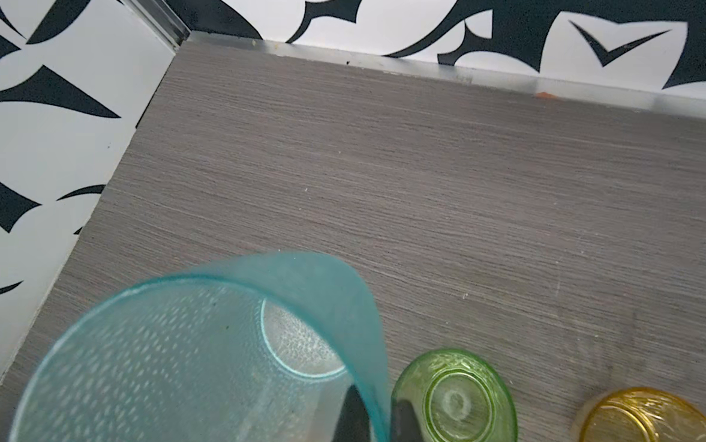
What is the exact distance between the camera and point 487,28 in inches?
15.54

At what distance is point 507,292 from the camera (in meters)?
0.360

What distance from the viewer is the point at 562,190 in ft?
1.212

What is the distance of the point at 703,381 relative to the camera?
0.295 meters

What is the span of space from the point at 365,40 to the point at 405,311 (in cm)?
30.6

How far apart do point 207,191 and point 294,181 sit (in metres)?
0.112

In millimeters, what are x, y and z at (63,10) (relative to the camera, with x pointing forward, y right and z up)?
(509, -344, 241)

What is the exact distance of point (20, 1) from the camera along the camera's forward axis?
1.546 ft

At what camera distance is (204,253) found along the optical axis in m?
0.475

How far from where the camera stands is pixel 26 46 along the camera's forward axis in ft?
1.604

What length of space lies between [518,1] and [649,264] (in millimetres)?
253

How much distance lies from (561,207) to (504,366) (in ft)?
0.485

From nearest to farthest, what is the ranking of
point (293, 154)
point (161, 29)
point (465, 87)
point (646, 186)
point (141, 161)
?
point (646, 186), point (465, 87), point (293, 154), point (141, 161), point (161, 29)

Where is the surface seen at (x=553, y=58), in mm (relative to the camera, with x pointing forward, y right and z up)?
(397, 215, 163)

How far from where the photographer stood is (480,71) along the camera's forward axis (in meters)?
0.446

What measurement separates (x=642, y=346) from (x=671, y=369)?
0.024 meters

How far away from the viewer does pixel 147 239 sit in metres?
0.506

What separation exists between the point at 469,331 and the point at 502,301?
0.130ft

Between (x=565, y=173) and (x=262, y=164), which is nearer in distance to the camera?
(x=565, y=173)

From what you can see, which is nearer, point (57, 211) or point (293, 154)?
point (293, 154)

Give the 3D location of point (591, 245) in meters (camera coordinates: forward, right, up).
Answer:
(0.348, 0.219, -0.021)

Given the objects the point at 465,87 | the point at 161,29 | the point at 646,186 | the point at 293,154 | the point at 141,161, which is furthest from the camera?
the point at 161,29

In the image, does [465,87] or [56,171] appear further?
[56,171]
